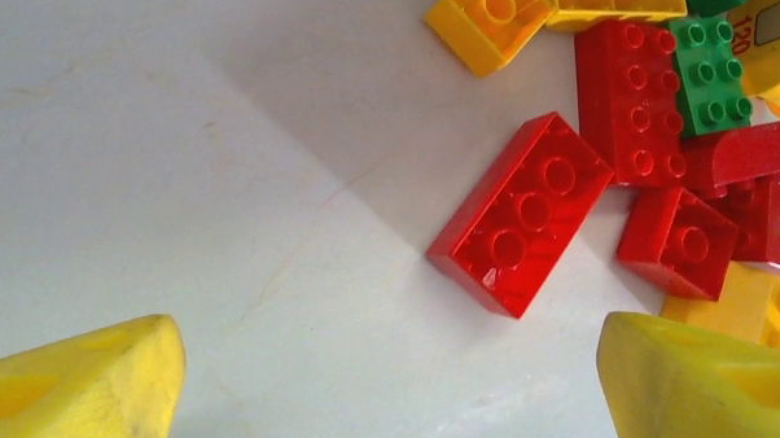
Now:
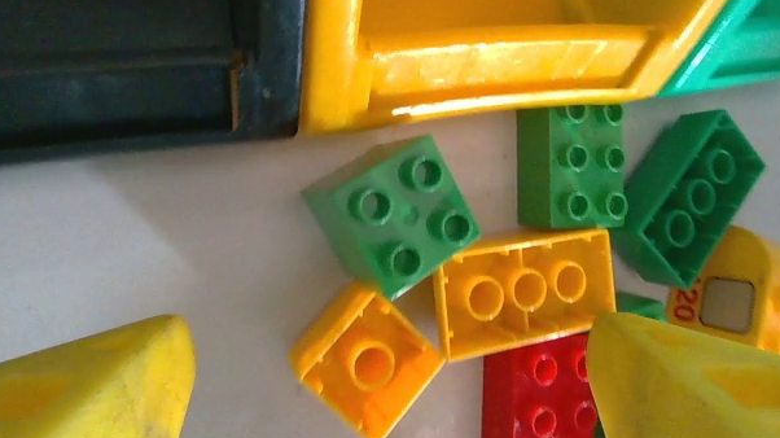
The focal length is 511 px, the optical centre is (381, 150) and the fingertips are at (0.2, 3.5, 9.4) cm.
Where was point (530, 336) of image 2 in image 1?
[619, 11]
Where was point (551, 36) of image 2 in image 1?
out of view
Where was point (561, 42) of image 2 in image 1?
out of view
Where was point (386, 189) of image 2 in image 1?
out of view
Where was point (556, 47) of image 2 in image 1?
out of view
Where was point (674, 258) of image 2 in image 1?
out of view
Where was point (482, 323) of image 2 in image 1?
out of view
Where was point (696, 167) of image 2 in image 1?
out of view
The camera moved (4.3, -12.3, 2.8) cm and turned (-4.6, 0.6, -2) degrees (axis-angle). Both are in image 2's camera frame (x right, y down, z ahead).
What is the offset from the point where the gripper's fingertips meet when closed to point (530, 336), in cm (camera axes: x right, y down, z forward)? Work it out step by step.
Match in image 1: (619, 11)
Lens distortion: small
Without the rotation = (619, 11) rotated by (4.6, -0.6, 2) degrees = (624, -25)
Disparity in y = -25 − 336 = -361 px
Pixels from centre = -25 − 150 = -175 px
Depth = (focal length × move down − pixels from centre × move ahead) ÷ disparity = (511 × (-12.3) − (-175) × 2.8) ÷ (-361) = (-6285.3 − (-490)) ÷ (-361) = -5795.3 ÷ (-361) = 16.1 cm
Right of the camera = (x − centre x) × depth ÷ focal length = (530 − 381) × 16.1 ÷ 511 = 4.7 cm
Down from the camera = (y − centre y) × depth ÷ focal length = (336 − 150) × 16.1 ÷ 511 = 5.9 cm
From the fingertips = (right, down, depth) − fingertips = (4.7, 5.9, 16.1) − (0.2, 3.5, 9.4) = (4.5, 2.4, 6.7) cm
Is that point where the fingertips would close? no
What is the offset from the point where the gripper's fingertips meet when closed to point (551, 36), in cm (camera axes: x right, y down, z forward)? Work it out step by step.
Match in image 1: out of view, so can't triangulate
Depth by eye ≈ 14.0 cm
Right of the camera = (x − centre x) × depth ÷ focal length = (551 − 381) × 14.0 ÷ 511 = 4.7 cm
Down from the camera = (y − centre y) × depth ÷ focal length = (36 − 150) × 14.0 ÷ 511 = -3.1 cm
From the fingertips = (right, down, depth) − fingertips = (4.7, -3.1, 14.0) − (0.2, 3.5, 9.4) = (4.5, -6.6, 4.6) cm
Is that point where the fingertips would close? no
